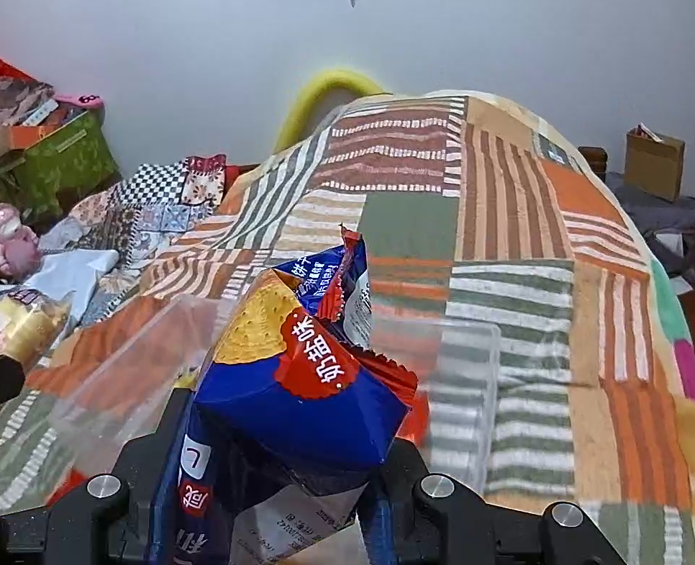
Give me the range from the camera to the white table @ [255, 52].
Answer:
Not in this picture
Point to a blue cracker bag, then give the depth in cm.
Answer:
[298, 392], 7.7 centimeters
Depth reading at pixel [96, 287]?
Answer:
78.3 centimeters
